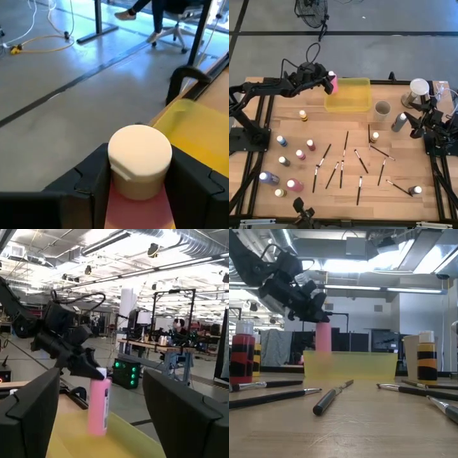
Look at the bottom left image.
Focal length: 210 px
**Is the pink paint bottle located at (99, 404) at a distance of less than 90 cm from the tips of the gripper fingers?
A. Yes
B. No**
A

